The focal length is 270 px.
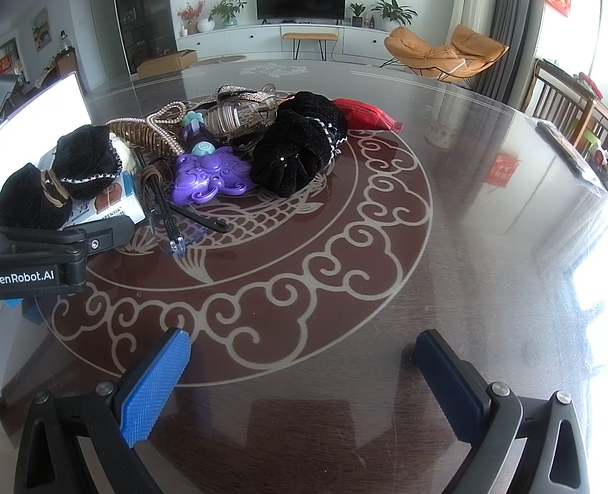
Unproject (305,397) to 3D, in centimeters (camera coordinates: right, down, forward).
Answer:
(0.1, 6.2, 10.0)

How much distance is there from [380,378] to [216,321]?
8.0 centimetres

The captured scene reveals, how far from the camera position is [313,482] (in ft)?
0.249

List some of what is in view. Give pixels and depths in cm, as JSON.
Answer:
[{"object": "red packet", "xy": [366, 115], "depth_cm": 22.9}]

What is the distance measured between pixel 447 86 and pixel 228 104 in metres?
0.431

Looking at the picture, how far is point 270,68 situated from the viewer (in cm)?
39.1

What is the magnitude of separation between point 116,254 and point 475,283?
0.728 ft

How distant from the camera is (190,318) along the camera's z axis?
0.393 feet

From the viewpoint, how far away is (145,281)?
131mm

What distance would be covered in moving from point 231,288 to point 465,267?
13.4 centimetres

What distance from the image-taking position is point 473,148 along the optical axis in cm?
23.4

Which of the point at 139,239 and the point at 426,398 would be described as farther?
the point at 139,239

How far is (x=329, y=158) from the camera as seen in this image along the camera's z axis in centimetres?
18.3

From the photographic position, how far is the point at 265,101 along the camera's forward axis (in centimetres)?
20.3

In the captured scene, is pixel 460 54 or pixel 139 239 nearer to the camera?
pixel 139 239

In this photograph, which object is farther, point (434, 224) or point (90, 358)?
point (434, 224)

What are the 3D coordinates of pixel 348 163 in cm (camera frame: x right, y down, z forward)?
(3.4, -6.4, 19.8)

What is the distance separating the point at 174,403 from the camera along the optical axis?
94mm
